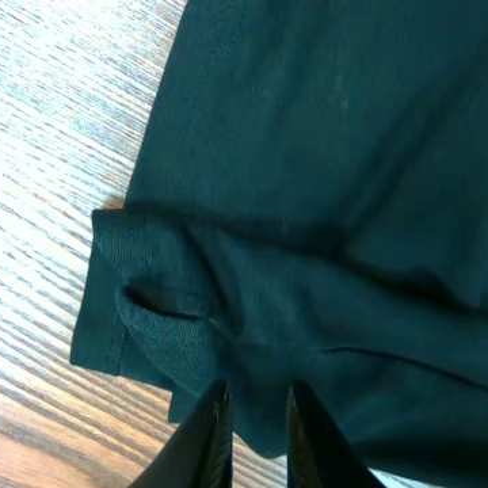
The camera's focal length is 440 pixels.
### Where does the limp black fabric garment at pixel 400,236 sit laterally compared with the fingertips?
5.8 cm to the right

### How far is the limp black fabric garment at pixel 400,236 from where the picture was taken?
about 18.4 cm

